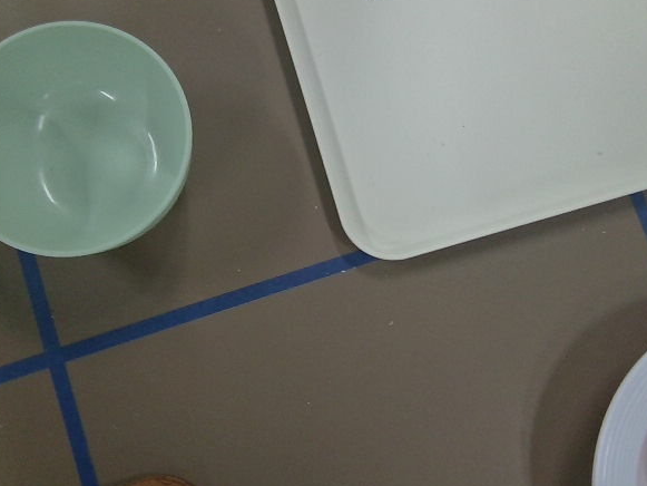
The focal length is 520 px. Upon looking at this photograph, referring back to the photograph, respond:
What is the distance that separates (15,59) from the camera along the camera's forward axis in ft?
0.976

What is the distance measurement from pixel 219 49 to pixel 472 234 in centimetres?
21.1

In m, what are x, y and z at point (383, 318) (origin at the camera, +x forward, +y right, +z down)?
(0.335, 0.039, 0.049)

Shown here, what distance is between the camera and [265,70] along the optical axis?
35.4 cm

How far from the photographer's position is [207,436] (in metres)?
0.321

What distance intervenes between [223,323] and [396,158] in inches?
6.23

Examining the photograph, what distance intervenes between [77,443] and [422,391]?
21.8 centimetres

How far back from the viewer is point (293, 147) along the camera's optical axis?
348 mm

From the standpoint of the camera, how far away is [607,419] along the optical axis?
298 millimetres

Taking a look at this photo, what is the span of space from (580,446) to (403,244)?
0.565ft

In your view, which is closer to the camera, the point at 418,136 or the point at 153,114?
the point at 153,114

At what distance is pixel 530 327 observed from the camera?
339 mm

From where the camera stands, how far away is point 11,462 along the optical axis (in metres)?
0.313

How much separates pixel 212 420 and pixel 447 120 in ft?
0.822

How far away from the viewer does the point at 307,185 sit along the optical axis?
34.5 cm

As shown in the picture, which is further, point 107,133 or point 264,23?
point 264,23

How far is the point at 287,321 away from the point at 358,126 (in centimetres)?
13.9

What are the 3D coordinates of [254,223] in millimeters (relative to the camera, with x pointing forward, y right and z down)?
(340, -45, -13)

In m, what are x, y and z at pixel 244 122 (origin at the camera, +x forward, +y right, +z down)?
(0.349, -0.053, -0.081)

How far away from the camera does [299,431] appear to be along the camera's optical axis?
12.73 inches
